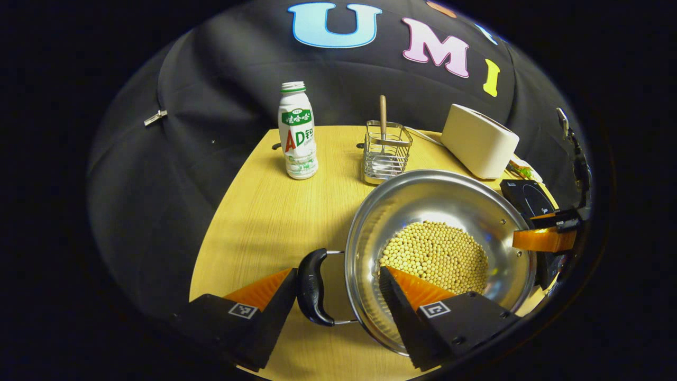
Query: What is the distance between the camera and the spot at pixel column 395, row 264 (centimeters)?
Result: 18.4 centimeters
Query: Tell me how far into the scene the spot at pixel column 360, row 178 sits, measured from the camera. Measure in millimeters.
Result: 320 millimeters
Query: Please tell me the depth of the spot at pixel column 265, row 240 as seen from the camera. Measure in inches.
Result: 8.3 inches
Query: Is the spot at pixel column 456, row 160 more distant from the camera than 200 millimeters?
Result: Yes
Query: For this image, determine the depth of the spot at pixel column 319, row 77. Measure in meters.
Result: 0.448 meters
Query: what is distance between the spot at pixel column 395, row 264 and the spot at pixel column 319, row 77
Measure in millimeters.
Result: 623 millimeters
